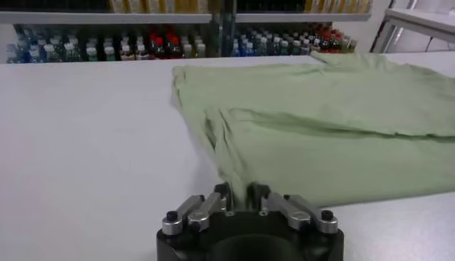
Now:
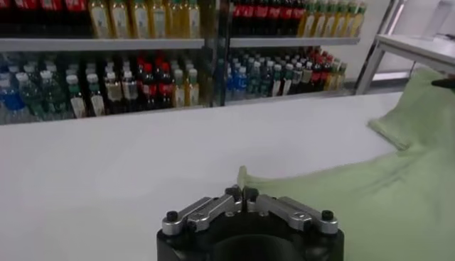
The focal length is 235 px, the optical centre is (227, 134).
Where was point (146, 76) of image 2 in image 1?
[158, 49]
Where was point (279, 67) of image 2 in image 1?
[286, 43]
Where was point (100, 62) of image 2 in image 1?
[116, 37]
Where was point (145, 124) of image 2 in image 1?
[145, 68]
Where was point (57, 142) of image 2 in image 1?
[76, 76]
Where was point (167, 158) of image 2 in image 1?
[159, 89]
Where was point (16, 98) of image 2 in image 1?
hidden
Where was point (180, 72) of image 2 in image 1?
[189, 46]
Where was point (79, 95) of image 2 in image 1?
hidden
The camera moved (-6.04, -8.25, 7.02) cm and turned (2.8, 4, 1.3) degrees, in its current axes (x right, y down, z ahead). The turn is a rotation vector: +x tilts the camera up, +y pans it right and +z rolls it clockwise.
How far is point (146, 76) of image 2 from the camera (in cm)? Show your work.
Match in image 1: (158, 49)
Lens distortion: small
Without the rotation = (158, 49) rotated by (-2.8, -4, -1.3) degrees = (139, 62)
Shift in y = 62 - 76 = -14 px
Pixels from centre = 62 - 134 = -72 px
Depth = (focal length * move down - pixels from centre * move ahead) / shift = (235 * (-8.25) - (-72) * 7.02) / (-14) = (-1938.75 - (-505.44)) / (-14) = -1433.31 / (-14) = 102.4 cm
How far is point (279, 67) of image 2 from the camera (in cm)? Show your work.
Match in image 1: (286, 43)
Lens distortion: small
Without the rotation = (286, 43) rotated by (-2.8, -4, -1.3) degrees = (266, 56)
Shift in x = 266 - 279 = -13 px
Pixels from centre = 266 - 227 = 39 px
Depth = (focal length * move right - pixels from centre * move ahead) / shift = (235 * (-6.04) - 39 * 7.02) / (-13) = (-1419.4 - 273.78) / (-13) = -1693.18 / (-13) = 130.2 cm
